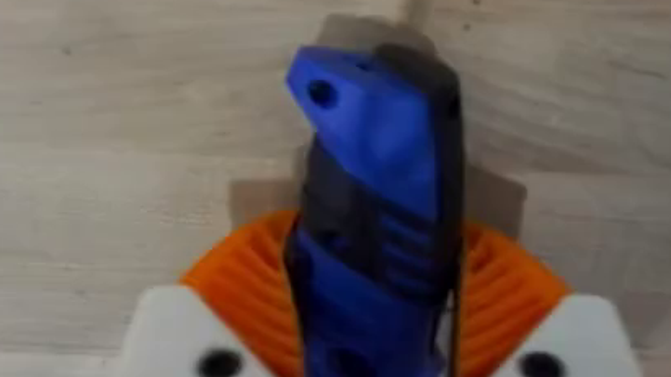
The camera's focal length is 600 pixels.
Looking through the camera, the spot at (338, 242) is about 16.6 centimeters away.
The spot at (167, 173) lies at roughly 19.6 centimeters from the camera.
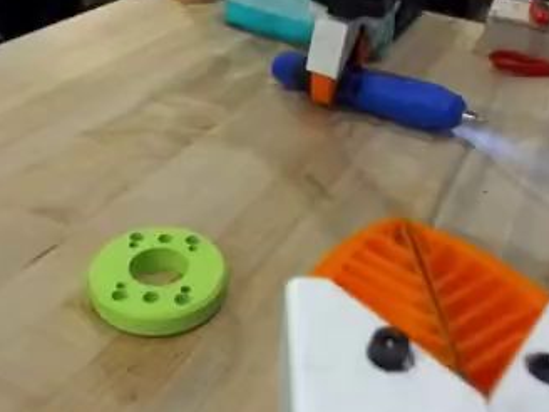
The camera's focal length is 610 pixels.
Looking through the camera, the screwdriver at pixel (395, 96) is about 58.5 centimeters away.
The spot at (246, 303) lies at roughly 39.5 centimeters from the camera.
